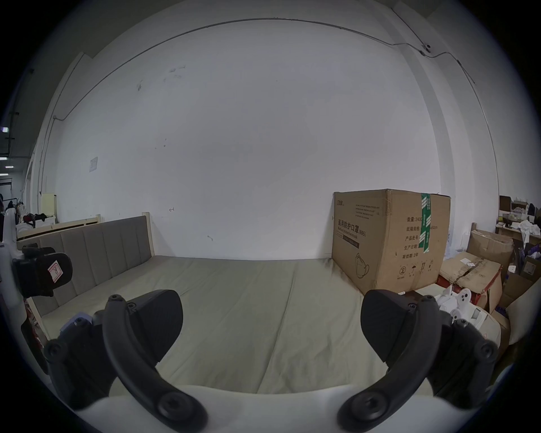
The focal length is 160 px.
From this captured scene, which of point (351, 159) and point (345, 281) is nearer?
point (345, 281)

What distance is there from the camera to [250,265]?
1.05 meters

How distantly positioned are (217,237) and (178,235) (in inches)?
13.57

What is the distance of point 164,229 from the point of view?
1.15 m

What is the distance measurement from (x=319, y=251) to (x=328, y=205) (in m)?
0.35

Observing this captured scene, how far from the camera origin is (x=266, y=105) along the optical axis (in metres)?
1.04

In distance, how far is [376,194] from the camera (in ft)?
1.92

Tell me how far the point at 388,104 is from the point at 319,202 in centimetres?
123.1

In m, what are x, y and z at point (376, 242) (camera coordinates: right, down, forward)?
(0.459, 0.111, 0.593)

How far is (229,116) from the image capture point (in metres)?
1.06

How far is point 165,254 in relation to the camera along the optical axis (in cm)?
117.6

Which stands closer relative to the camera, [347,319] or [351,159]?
[347,319]

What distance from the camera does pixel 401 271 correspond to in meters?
0.54

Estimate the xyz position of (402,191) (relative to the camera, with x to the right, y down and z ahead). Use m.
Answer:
(0.545, -0.102, 0.507)

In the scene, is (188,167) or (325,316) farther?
(188,167)

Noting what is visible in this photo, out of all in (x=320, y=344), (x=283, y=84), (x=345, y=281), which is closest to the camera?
(x=320, y=344)

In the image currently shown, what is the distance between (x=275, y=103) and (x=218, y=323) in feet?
4.62

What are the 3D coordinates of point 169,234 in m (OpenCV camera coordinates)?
(-0.843, 0.152, 1.158)

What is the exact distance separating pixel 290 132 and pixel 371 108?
0.81 metres

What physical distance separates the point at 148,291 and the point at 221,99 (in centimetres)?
142.4

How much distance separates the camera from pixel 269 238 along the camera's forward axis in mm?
1155

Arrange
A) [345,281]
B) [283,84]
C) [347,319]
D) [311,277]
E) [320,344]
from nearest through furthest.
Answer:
1. [320,344]
2. [347,319]
3. [345,281]
4. [311,277]
5. [283,84]

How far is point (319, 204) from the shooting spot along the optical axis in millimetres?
1129
